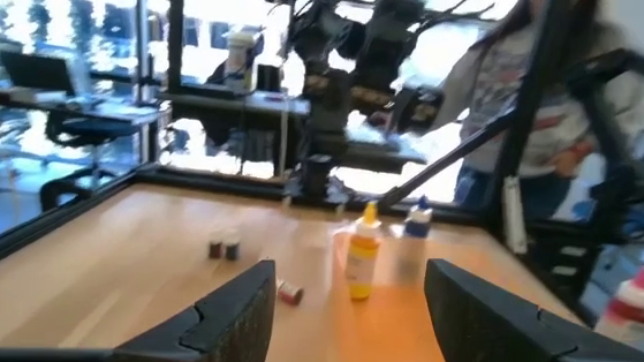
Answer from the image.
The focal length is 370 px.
In which direction and by how much should the end effector translate sideways to align with the yellow bottle at (365, 238)? 0.053 m right
Relative to my fingertips, how far to the side is the red-capped bottle at (623, 323)? 0.297 m right
How much higher or lower than the tool line is the red-capped bottle at (623, 323), as seen by the wrist camera? 0.170 m down
What's the approach-axis offset to the yellow bottle at (365, 238) from the fingertips? 0.291 m
Report the distance the red-capped bottle at (623, 323) lies ahead of the fingertips along the gripper's heading. 0.206 m
